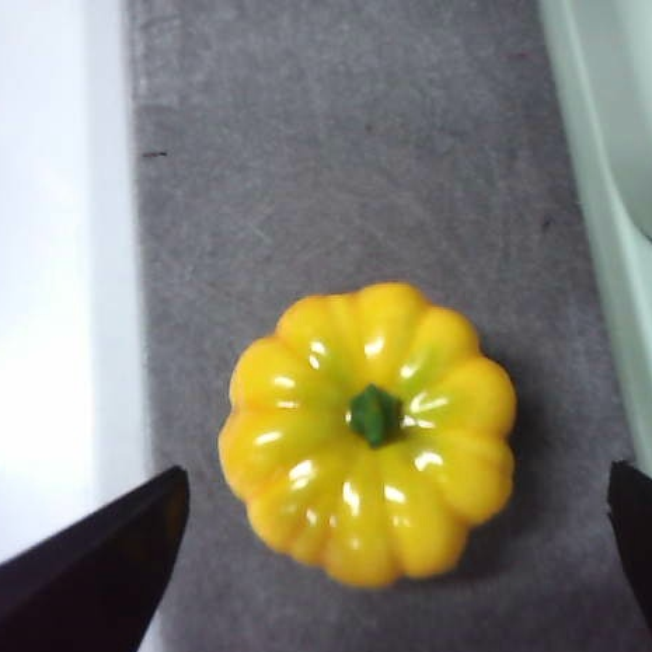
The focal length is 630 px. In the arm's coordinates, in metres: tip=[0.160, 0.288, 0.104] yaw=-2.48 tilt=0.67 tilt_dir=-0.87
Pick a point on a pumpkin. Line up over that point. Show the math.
Pumpkin: at (369, 433)
Going straight down, the gripper lands at: (405, 493)
Gap right in the picture ≈ -0.008 m
Gap up in the picture ≈ 0.014 m
Picture right, in the arm's axes = (cos(yaw), sin(yaw)) = (cos(-2.48), sin(-2.48)) = (-0.789, -0.614)
Picture up, in the arm's axes = (-sin(yaw), cos(yaw)) = (0.614, -0.789)
Move = gap right · picture right + gap up · picture up = -0.008 · (-0.789, -0.614) + 0.014 · (0.614, -0.789) = (0.015, -0.006) m
Goal = tip + move = (0.160, 0.288) + (0.015, -0.006) = (0.175, 0.282) m
Length of the move = √(0.015² + (-0.006)²) = 0.016 m
Lined up already (within 0.02 m)? 0.016 < 0.02, so yes
